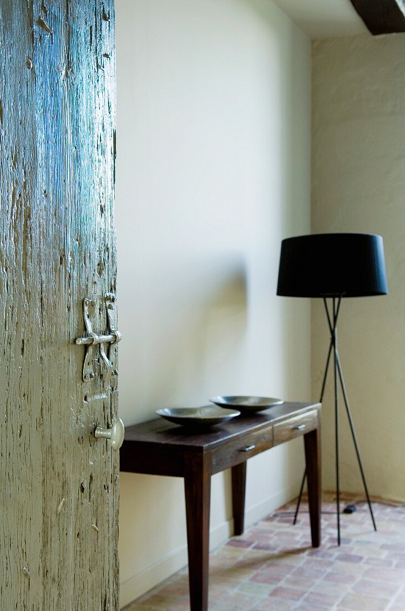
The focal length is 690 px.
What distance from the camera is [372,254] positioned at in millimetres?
3947

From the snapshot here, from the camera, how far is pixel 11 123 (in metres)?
1.33

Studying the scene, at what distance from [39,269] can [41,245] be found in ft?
0.17

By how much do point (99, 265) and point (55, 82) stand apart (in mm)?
418

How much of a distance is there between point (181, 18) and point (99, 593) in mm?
2879

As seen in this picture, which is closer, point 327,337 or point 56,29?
point 56,29

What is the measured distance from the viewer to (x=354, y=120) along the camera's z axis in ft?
16.9

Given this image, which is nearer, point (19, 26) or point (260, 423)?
point (19, 26)

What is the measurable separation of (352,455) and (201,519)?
270cm

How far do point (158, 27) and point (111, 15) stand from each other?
1.72 metres

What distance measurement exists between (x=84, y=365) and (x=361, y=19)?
4165mm

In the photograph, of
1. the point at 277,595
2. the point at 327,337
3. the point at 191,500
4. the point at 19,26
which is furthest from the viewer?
the point at 327,337

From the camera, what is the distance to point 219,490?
12.9ft

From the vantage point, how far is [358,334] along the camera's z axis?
5145 mm

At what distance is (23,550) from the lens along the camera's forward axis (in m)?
1.37

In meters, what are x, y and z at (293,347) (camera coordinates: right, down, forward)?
(0.66, 0.31, 4.98)

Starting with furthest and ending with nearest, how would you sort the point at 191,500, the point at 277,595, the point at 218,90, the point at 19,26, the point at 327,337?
the point at 327,337 > the point at 218,90 > the point at 277,595 > the point at 191,500 > the point at 19,26

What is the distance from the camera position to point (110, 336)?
1.62 m

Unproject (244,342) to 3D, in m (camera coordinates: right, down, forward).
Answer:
(0.26, 0.23, 4.27)

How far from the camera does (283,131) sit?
4.81 m

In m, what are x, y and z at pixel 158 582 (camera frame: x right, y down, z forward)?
(-0.21, 1.33, 3.30)

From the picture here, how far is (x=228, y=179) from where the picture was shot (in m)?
4.03

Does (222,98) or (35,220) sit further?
(222,98)
